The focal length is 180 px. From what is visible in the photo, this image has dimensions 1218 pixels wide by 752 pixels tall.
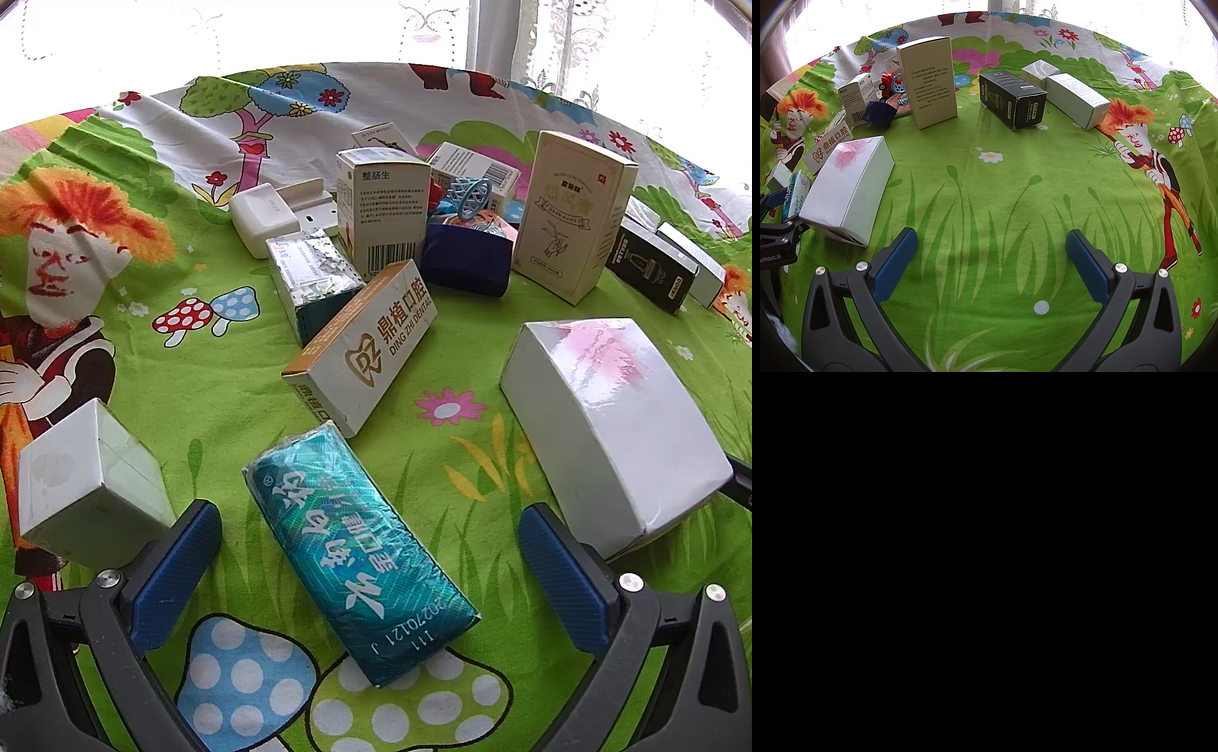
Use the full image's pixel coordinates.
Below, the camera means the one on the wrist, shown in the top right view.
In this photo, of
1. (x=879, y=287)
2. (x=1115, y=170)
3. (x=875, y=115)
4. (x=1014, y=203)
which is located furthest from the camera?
(x=875, y=115)

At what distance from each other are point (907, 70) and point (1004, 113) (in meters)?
0.110

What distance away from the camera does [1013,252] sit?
0.347 feet

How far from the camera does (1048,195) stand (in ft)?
0.433

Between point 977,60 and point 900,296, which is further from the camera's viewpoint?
point 977,60

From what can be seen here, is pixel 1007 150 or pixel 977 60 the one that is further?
pixel 977 60

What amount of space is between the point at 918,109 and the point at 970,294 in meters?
0.175

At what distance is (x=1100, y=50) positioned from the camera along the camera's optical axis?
0.246m

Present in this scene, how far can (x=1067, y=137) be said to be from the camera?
0.584 feet

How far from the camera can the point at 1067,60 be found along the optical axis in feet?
0.825

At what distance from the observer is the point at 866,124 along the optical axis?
0.202 meters

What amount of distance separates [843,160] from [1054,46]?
1.243ft

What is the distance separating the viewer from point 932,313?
0.080m

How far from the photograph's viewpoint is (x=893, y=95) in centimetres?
22.6

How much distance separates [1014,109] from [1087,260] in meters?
0.139

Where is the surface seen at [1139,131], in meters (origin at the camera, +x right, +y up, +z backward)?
(0.225, 0.071, -0.190)

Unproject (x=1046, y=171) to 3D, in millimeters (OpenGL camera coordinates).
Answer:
(48, 6, -147)

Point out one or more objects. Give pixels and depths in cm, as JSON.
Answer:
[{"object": "bench", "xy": [989, 178], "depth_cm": 14.2}, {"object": "green cartoon cloth", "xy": [1003, 200], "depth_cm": 12.9}, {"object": "black carton", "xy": [1013, 97], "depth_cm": 15.0}]
